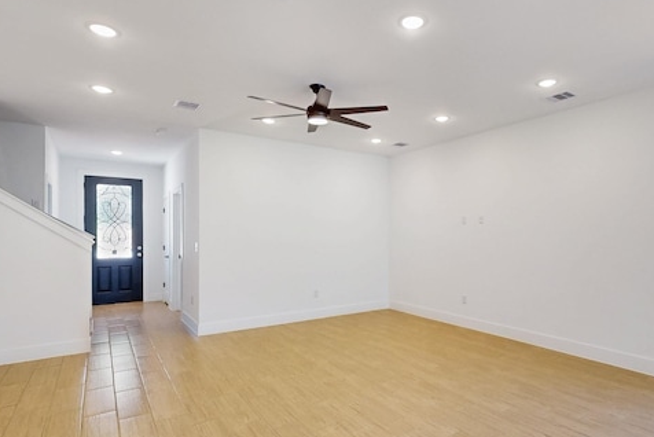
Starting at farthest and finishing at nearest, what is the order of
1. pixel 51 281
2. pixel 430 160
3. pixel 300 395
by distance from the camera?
1. pixel 430 160
2. pixel 51 281
3. pixel 300 395

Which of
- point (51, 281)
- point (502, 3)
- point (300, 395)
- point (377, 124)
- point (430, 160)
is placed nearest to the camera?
point (502, 3)

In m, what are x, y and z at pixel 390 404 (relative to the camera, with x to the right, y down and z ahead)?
(0.52, 1.53, 2.97)

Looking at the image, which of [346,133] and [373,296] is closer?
[346,133]

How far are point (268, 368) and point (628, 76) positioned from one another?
4.45 metres

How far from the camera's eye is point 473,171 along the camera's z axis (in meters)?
5.58

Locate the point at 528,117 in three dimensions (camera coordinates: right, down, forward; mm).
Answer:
(2537, -1266, 4820)

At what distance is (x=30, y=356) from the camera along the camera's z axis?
3.82 metres

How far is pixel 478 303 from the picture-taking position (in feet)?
17.5

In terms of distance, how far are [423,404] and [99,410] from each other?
2596 millimetres

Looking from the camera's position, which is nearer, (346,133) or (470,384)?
(470,384)

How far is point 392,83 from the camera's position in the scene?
12.0ft

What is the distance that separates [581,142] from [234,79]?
392 cm

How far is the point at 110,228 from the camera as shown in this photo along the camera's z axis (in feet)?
23.7

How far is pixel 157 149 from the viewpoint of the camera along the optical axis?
20.4 feet

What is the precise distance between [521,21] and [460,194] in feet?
10.9

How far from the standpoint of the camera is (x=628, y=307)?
154 inches

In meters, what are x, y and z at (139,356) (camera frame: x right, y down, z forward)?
(-2.14, 1.58, 4.05)

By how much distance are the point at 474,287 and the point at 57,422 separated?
5.04 m

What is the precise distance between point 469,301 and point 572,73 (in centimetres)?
324

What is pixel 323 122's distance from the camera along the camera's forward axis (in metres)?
3.74

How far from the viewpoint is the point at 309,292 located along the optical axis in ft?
19.5
